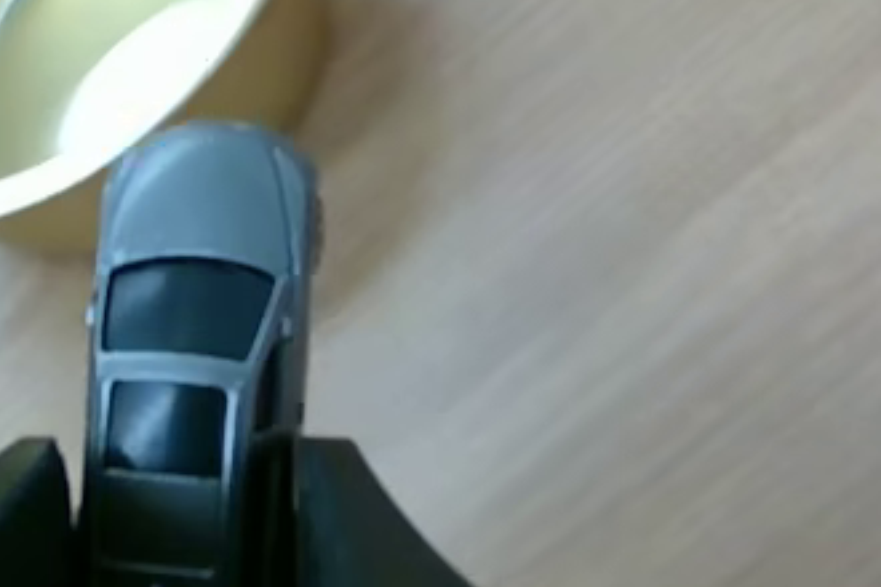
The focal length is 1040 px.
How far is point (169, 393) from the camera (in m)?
0.110
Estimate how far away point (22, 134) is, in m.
0.323
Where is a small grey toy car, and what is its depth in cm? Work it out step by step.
Location: (214, 217)
Edges: (90, 400), (303, 416)
Span in pixels = √((303 - 90)² + (416 - 400)²) = 214 px
Actual span ≈ 2.4 cm
Depth = focal length × actual span / span in pixels = 1040 × 2.4 / 214 = 11.7 cm
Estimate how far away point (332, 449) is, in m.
0.114
